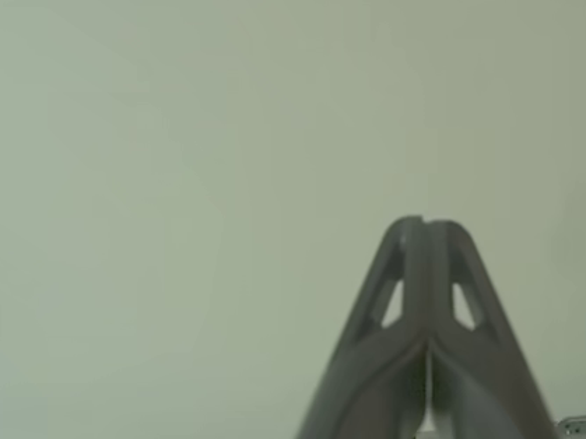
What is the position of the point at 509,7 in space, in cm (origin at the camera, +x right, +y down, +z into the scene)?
(23.5, -23.1, 71.3)

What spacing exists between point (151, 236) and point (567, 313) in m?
0.58

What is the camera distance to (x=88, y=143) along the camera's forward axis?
84.9 centimetres

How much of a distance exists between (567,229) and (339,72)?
1.211ft

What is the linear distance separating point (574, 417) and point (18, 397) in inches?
33.27

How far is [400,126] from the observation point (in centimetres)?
80.5

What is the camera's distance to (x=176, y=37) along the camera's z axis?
2.522 feet

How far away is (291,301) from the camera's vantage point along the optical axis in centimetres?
96.4

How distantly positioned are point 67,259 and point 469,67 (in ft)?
1.86

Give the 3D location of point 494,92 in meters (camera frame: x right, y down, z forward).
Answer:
(0.233, -0.147, 0.770)

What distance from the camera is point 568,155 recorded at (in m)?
0.81

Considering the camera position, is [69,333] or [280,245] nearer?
[280,245]

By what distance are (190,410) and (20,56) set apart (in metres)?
0.57

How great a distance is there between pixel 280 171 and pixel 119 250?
24.2 centimetres

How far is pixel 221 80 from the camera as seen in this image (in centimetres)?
79.2

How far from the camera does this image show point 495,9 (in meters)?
0.72

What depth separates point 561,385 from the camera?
3.358 ft

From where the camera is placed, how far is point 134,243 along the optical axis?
0.93 m

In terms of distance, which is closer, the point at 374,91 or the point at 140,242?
the point at 374,91

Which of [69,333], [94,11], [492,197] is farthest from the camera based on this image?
[69,333]

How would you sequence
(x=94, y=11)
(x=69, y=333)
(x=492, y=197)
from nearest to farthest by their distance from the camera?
(x=94, y=11) → (x=492, y=197) → (x=69, y=333)

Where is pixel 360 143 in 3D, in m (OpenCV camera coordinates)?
(0.081, -0.092, 0.821)
